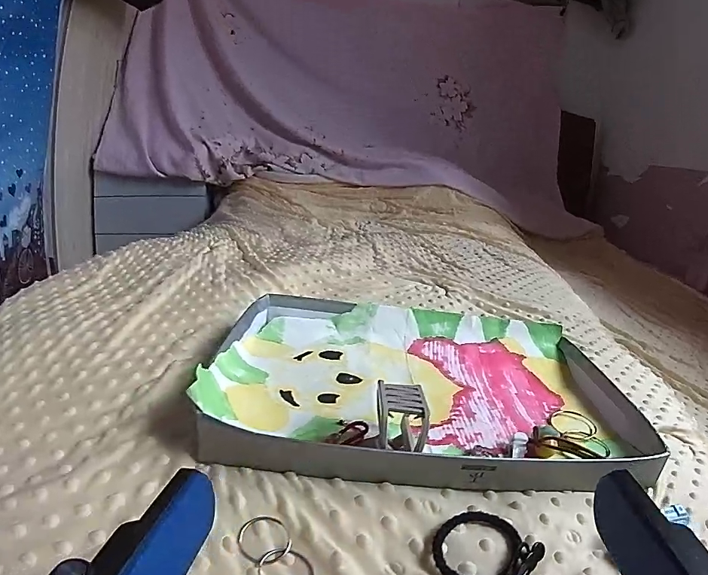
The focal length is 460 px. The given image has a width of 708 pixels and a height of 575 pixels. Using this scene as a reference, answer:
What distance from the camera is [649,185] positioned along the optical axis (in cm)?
139.4

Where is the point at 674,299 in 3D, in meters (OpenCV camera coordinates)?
(0.799, 0.010, 0.967)

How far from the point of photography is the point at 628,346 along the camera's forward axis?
0.712m

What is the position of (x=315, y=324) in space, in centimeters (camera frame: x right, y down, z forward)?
(-4.0, 3.9, 48.3)

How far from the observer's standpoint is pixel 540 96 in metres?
1.663

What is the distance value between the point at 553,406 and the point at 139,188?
1366 mm

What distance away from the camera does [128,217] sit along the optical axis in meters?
1.374

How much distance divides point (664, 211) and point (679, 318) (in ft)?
2.016

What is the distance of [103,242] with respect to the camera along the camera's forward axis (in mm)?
1400

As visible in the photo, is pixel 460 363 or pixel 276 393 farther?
pixel 460 363

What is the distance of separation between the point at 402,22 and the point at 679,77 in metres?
1.049

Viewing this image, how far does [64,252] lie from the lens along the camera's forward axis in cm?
125.3

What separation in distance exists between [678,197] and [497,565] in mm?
1480

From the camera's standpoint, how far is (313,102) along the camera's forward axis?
155.6 centimetres

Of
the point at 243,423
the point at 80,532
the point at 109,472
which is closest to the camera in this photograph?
the point at 80,532

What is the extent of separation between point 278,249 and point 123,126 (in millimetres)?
946

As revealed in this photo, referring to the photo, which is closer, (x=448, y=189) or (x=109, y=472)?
(x=109, y=472)

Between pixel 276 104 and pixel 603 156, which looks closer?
pixel 276 104

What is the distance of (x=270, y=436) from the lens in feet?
0.845

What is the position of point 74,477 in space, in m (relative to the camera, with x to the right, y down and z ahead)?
(-0.172, 0.107, 0.226)

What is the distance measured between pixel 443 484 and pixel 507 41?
1853 millimetres

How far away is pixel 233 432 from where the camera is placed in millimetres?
259

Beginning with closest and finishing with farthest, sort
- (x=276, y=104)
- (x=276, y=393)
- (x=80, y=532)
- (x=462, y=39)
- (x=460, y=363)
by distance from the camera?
(x=80, y=532), (x=276, y=393), (x=460, y=363), (x=276, y=104), (x=462, y=39)
